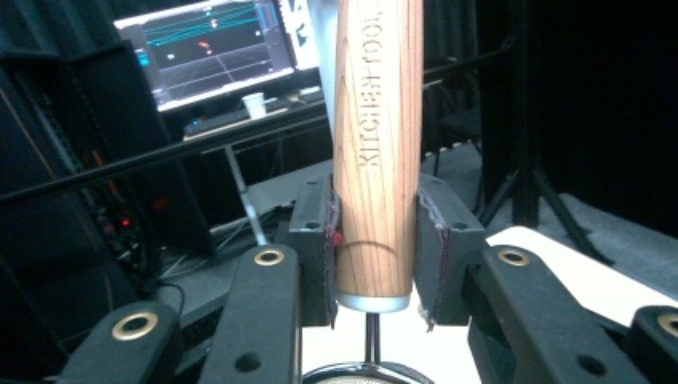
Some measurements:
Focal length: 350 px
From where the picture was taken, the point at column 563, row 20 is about 124.2 centimeters away.
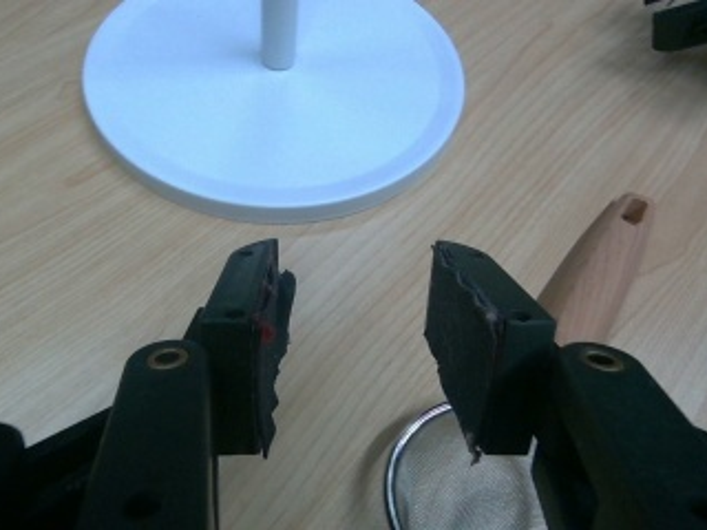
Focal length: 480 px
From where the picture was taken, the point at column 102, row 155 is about 22.5 centimeters away.
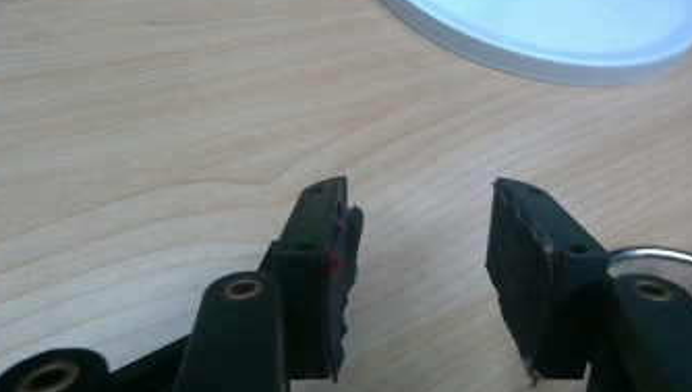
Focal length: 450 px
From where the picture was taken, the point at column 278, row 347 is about 6.1 centimeters away.
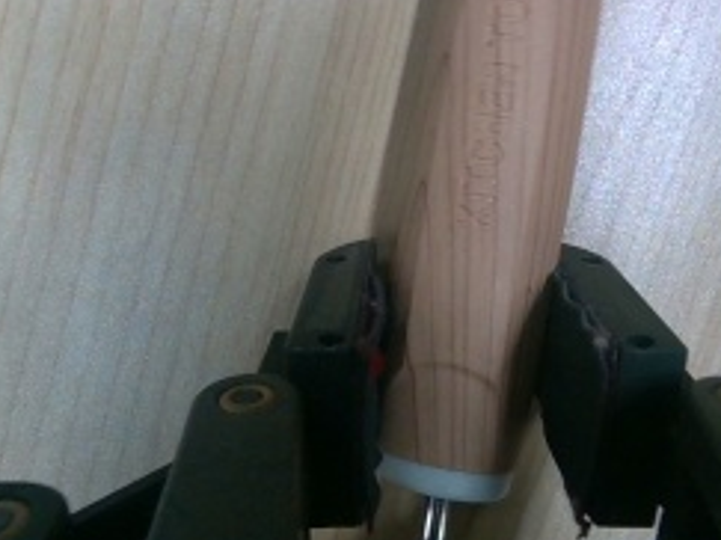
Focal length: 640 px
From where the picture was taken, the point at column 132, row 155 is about 10.6 centimeters away.
